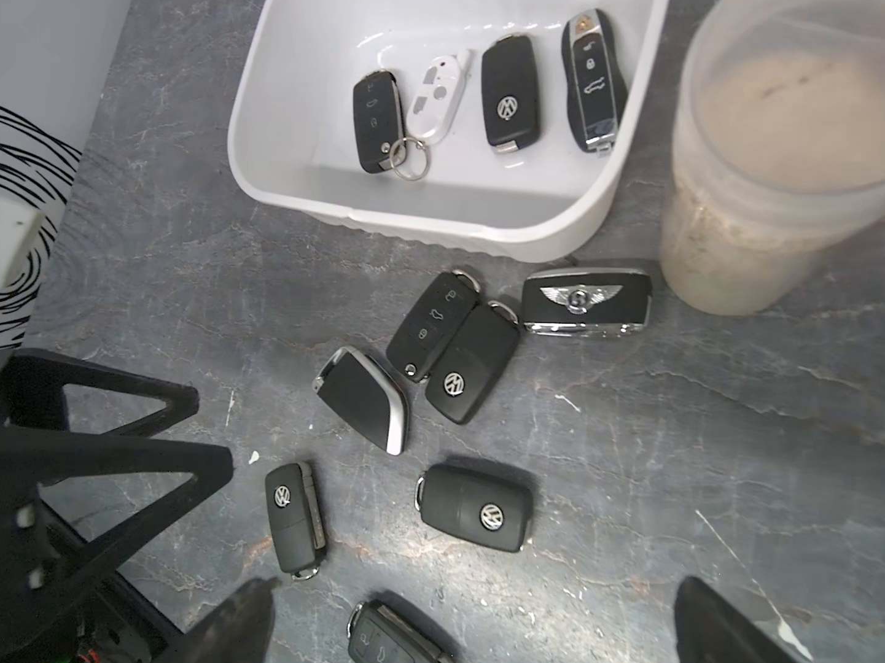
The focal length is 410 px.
Operator: Answer up or down. In the frame, which way is the black car key near x=395, y=655 from the black flip key near x=510, y=89?
Robot: down
Operator: Is a gripper opening of 0.01 m too small to fit around the black flip key near x=510, y=89?
Robot: yes
